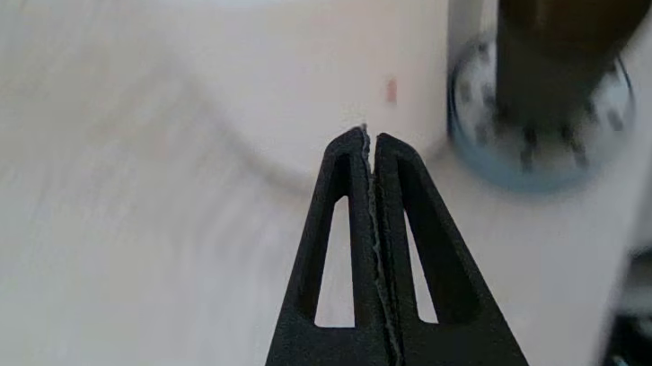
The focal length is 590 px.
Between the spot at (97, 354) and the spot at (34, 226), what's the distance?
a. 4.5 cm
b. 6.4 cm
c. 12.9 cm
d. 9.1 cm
c. 12.9 cm
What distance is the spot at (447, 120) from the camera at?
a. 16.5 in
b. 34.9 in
a. 16.5 in
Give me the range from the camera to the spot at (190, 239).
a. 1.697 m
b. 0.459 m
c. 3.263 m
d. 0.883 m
b. 0.459 m
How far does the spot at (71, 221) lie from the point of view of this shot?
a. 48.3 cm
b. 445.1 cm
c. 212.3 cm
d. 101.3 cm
a. 48.3 cm
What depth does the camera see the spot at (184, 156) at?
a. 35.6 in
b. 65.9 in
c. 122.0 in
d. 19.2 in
d. 19.2 in
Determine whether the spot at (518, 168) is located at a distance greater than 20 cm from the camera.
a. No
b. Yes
b. Yes
